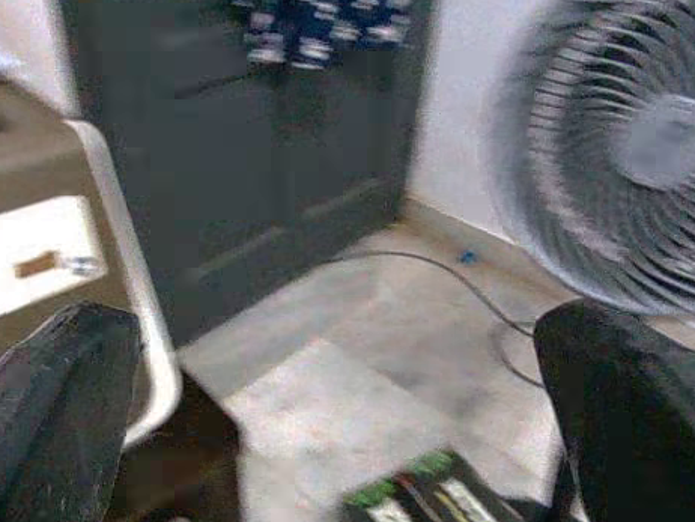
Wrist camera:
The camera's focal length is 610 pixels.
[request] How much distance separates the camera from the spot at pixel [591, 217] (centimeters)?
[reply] Approximately 48.6 centimeters.
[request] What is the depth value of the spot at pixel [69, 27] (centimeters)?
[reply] Approximately 75.5 centimeters.
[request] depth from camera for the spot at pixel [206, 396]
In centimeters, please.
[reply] Approximately 53.6 centimeters.
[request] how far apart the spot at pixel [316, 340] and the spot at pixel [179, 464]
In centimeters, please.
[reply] Approximately 71.5 centimeters.
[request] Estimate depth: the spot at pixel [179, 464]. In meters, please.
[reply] Approximately 0.476 meters.
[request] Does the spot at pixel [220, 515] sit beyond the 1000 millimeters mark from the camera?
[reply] No.
